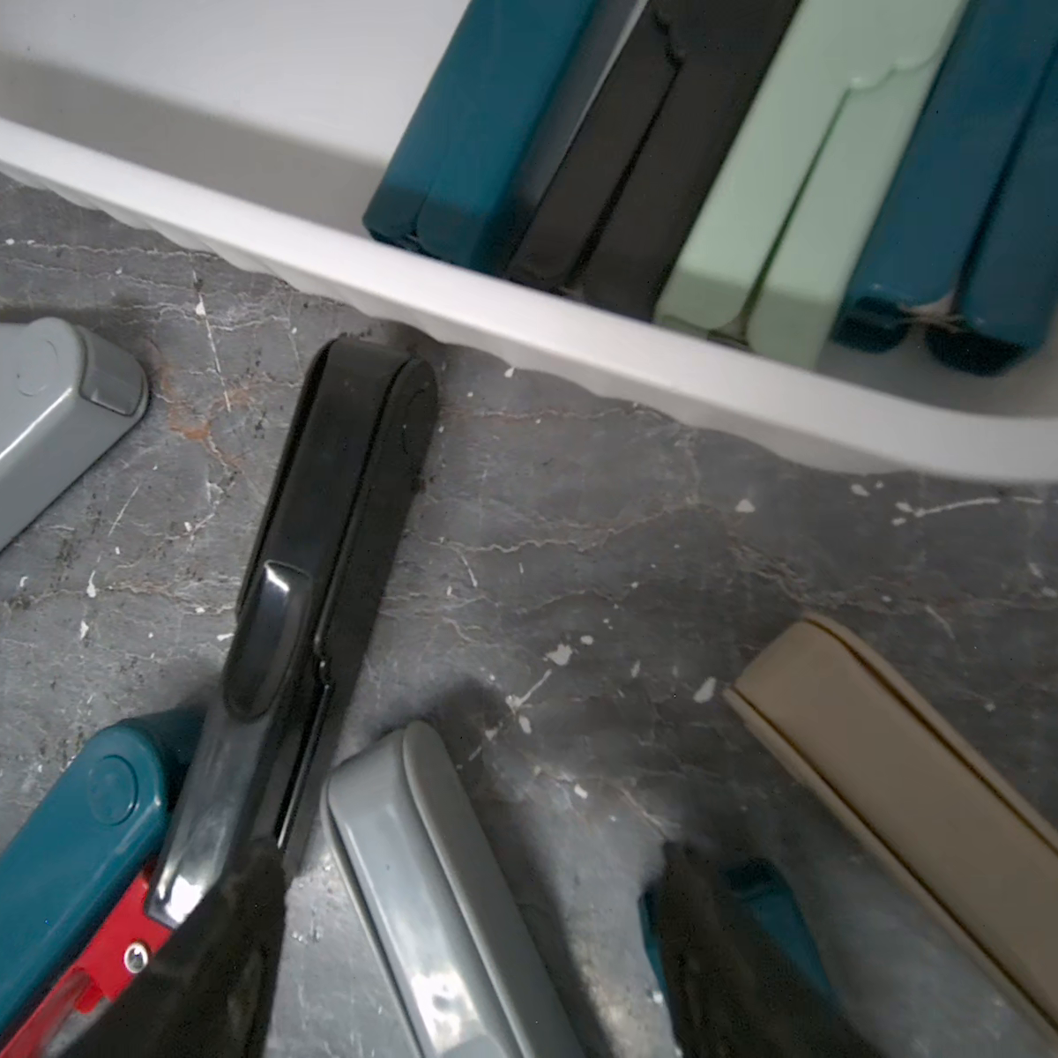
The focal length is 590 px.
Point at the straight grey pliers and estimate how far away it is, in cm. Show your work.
Location: (423, 878)
Edge pixels: (376, 945), (506, 886)
Size in pixels = √((506 − 376)² + (945 − 886)²) = 143 px
Actual size ≈ 3.3 cm
Depth = focal length × actual size / size in pixels = 590 × 3.3 / 143 = 13.6 cm
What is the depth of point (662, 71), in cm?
13.9
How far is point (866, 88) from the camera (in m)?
0.129
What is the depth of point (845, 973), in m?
0.138
